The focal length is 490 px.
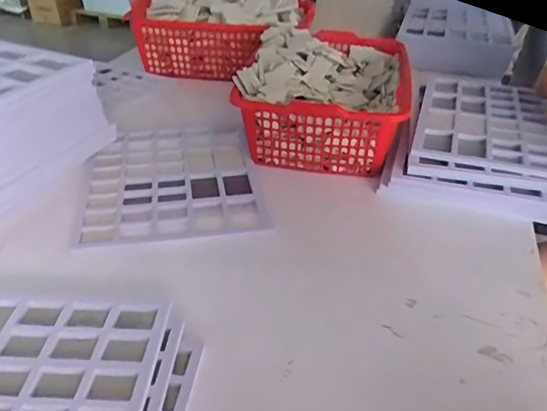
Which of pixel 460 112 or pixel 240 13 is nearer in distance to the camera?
pixel 460 112

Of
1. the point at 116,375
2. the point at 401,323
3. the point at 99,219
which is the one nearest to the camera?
the point at 116,375

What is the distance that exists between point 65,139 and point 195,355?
0.468 metres

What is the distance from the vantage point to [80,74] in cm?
86.4

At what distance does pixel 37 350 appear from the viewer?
63.4cm

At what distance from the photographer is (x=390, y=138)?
0.911 m

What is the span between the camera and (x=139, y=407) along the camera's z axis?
1.824 ft

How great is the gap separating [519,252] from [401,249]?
0.199 m

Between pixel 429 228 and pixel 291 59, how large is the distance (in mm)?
484

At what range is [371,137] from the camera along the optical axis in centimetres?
92.1

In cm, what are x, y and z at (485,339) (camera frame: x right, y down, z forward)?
(28.9, 18.3, 66.4)

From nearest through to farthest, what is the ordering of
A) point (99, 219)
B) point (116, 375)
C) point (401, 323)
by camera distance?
point (116, 375), point (401, 323), point (99, 219)

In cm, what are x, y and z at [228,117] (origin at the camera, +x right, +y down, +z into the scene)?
(-10.4, -20.2, 111.3)

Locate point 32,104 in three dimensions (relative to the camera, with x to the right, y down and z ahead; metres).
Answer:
(-0.388, -0.162, 0.784)

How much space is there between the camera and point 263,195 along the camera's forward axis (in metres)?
0.935

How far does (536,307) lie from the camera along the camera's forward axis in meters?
0.717

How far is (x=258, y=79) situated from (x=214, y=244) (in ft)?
1.181

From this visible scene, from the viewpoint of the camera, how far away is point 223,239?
800mm

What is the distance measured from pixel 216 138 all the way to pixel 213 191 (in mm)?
222

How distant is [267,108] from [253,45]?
43.6 cm

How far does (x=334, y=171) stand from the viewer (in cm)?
99.4

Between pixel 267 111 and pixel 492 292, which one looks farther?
pixel 267 111
